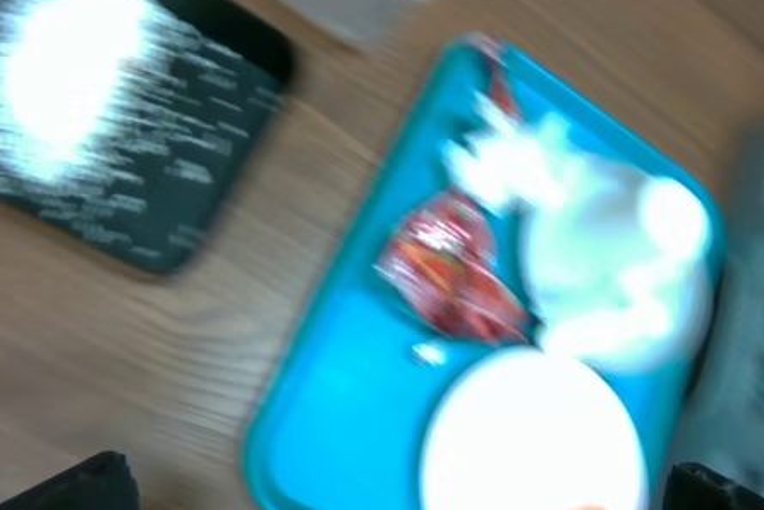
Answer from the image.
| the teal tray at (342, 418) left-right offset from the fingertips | 40 millimetres left |
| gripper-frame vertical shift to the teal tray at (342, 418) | 180 millimetres down |
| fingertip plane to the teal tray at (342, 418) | 235 millimetres |
